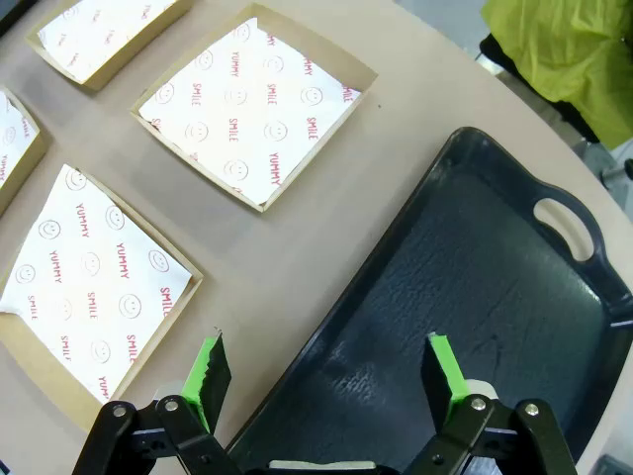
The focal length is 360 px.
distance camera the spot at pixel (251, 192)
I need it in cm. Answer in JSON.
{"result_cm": 25.5}
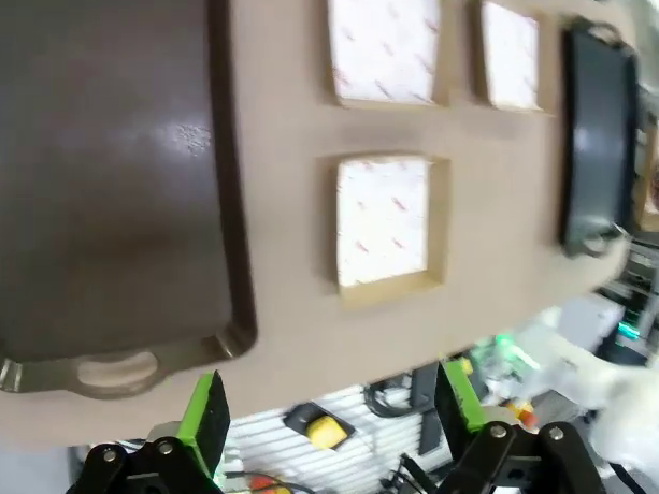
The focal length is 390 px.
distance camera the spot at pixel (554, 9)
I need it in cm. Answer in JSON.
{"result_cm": 42.6}
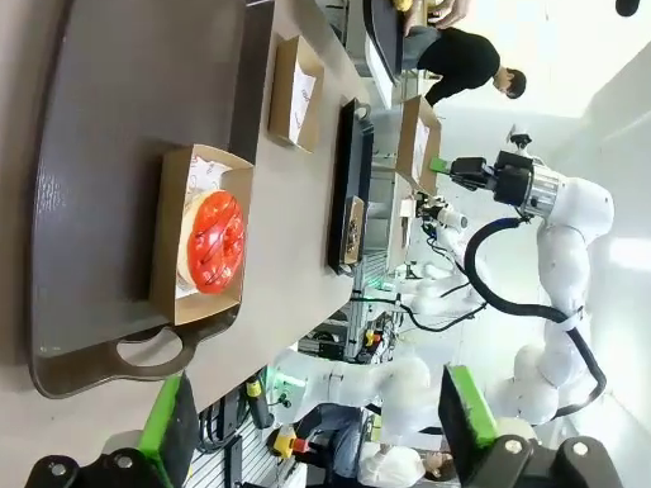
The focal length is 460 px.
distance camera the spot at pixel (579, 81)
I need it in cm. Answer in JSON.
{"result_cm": 381.2}
